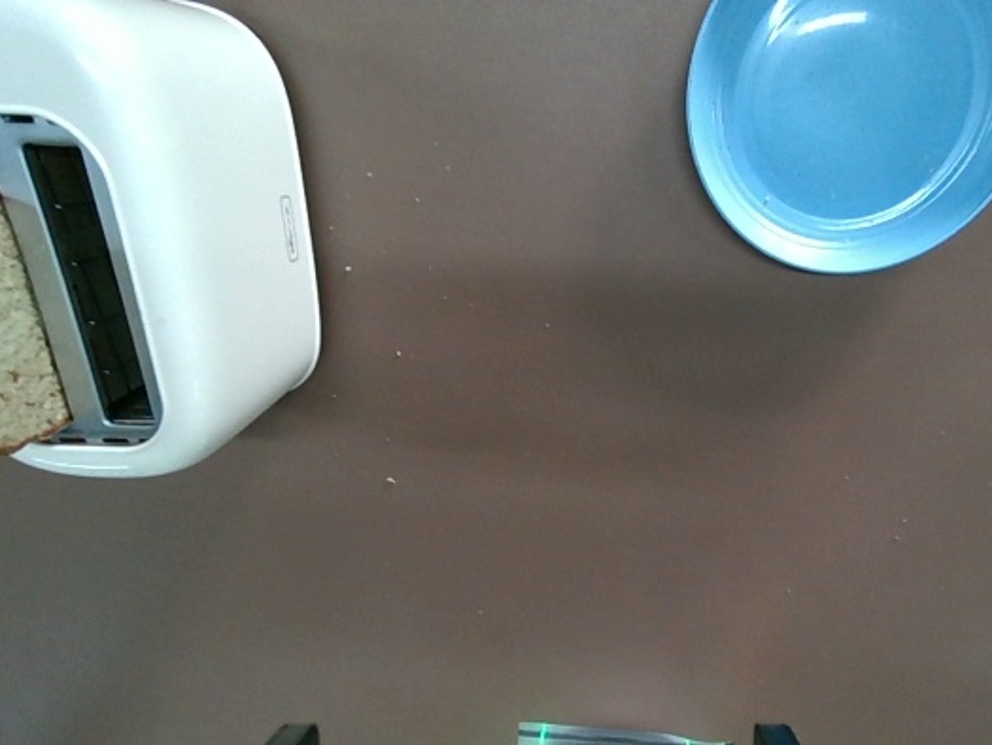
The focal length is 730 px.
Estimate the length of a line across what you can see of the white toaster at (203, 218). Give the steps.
Physical span ≈ 15.6 cm
Edges: (19, 244), (305, 205)
Span in pixels = √((305 − 19)² + (244 − 205)²) = 289 px
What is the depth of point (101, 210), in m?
0.318
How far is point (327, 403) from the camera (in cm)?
52.9
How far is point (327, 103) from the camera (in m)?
0.441
